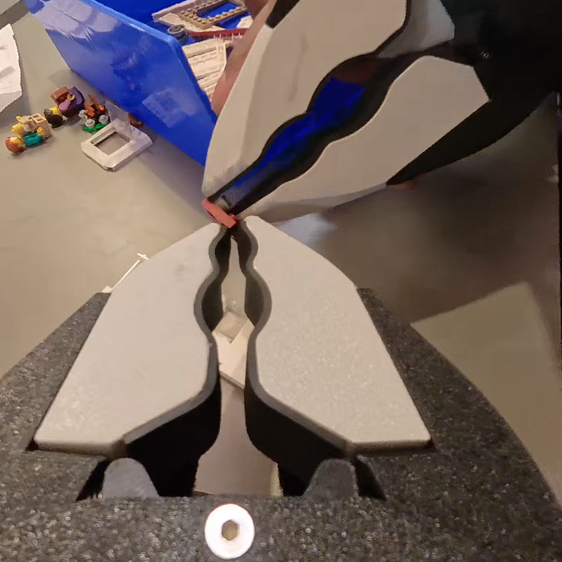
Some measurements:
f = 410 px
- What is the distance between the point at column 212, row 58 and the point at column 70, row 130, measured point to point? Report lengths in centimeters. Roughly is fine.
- roughly 14 cm
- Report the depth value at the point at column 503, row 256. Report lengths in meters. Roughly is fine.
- Maybe 0.21 m.
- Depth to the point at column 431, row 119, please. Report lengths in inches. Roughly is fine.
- The depth is 5 in.
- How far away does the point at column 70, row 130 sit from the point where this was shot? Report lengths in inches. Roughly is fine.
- About 12 in from the camera.
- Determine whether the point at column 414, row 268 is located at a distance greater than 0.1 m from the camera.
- Yep.
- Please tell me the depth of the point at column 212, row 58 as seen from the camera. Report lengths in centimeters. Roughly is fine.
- Approximately 33 cm.
